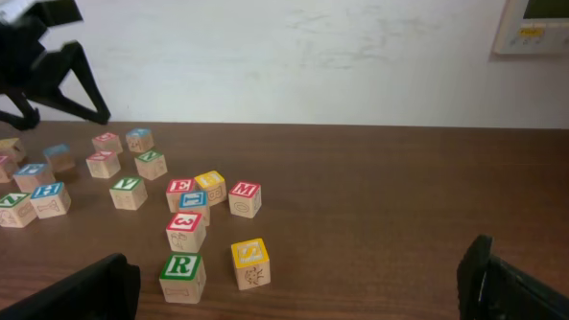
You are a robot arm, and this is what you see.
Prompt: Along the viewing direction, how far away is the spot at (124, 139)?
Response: 571 mm, roughly.

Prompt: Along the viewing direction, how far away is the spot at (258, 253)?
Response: 287 mm, roughly.

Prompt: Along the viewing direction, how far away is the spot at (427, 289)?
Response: 287 mm, roughly.

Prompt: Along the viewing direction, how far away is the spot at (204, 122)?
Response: 641 mm, roughly.

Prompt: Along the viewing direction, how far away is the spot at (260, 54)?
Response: 564 mm, roughly.

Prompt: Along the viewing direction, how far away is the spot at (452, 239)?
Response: 343 mm, roughly.

